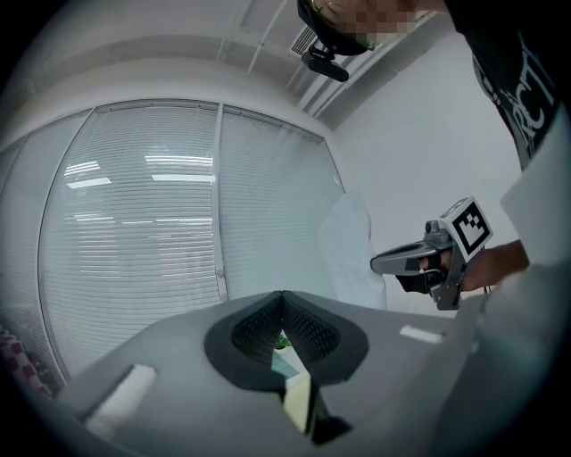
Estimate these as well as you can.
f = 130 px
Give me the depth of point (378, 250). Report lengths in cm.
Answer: 101.6 centimeters
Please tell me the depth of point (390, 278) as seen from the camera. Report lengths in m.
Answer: 0.918 meters
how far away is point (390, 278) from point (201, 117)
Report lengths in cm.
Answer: 186.1 centimeters
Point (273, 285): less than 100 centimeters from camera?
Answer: yep
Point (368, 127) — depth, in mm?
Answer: 1099 millimeters
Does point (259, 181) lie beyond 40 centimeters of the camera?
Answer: yep
